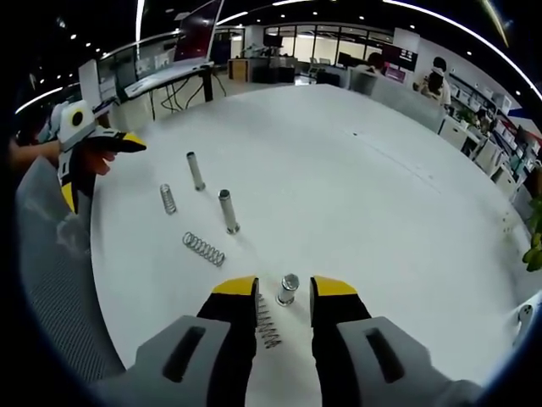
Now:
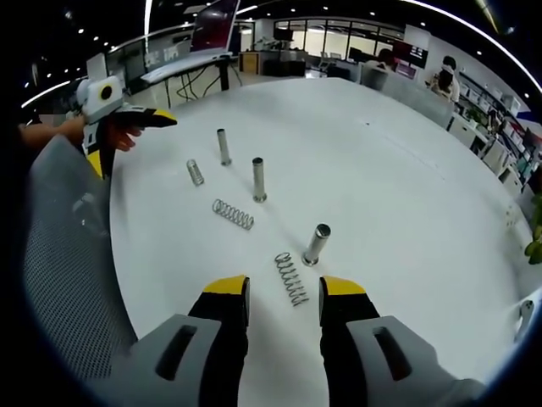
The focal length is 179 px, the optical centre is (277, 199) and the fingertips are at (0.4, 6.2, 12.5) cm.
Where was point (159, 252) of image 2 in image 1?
[134, 284]
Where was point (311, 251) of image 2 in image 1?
[283, 293]
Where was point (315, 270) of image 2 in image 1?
[290, 309]
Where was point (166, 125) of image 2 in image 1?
[136, 150]
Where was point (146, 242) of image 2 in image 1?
[122, 273]
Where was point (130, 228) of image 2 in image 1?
[106, 257]
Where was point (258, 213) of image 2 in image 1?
[231, 245]
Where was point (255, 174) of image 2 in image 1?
[223, 208]
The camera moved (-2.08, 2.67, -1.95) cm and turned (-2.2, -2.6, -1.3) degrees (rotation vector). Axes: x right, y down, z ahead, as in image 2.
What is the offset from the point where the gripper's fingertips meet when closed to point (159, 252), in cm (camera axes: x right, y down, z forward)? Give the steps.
In image 1: (134, 284)
Lens distortion: too large to triangulate
Estimated depth ≈ 16.4 cm
Right of the camera ≈ -13.3 cm
Down from the camera ≈ 6.0 cm
From the fingertips = (right, down, depth) − fingertips = (-13.3, 6.0, 16.4) − (0.4, 6.2, 12.5) = (-13.7, -0.2, 3.9) cm
If I closed now, would that point be between the fingertips? no
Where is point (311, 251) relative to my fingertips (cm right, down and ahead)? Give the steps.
In image 1: (283, 293)
Lens distortion: too large to triangulate
Estimated depth ≈ 15.2 cm
Right of the camera ≈ 3.0 cm
Down from the camera ≈ 4.6 cm
From the fingertips = (right, down, depth) − fingertips = (3.0, 4.6, 15.2) − (0.4, 6.2, 12.5) = (2.6, -1.6, 2.7) cm
If I closed now, would that point be between the fingertips? no
